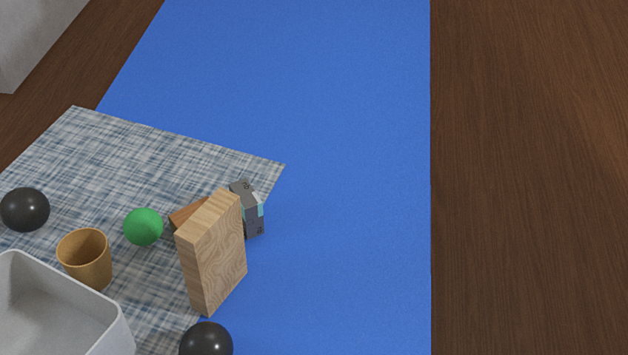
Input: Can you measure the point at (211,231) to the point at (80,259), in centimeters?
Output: 24.7
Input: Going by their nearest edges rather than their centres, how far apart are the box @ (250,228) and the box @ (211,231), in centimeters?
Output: 4.7
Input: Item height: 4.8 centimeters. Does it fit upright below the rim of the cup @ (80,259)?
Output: Yes
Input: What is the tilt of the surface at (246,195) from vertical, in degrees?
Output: 90
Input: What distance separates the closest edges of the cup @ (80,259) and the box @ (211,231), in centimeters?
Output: 11.6
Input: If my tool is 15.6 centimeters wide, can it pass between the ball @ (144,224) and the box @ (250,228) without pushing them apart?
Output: No
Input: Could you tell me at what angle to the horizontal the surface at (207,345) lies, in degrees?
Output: 23
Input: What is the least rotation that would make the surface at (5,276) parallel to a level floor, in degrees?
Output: 90
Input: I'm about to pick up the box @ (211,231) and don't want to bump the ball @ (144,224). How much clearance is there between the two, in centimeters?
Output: 10.5
